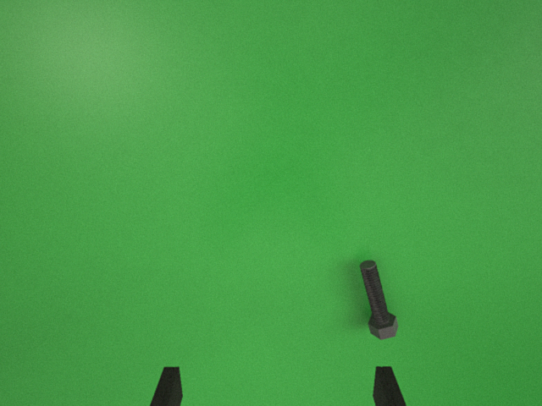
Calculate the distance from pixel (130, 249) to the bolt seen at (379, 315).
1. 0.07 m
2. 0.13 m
2
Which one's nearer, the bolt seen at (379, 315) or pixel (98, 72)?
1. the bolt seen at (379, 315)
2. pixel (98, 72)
2
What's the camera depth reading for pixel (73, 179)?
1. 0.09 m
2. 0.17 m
2
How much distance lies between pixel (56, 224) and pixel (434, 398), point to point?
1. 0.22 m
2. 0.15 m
1
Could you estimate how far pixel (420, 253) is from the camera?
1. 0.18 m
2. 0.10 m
1
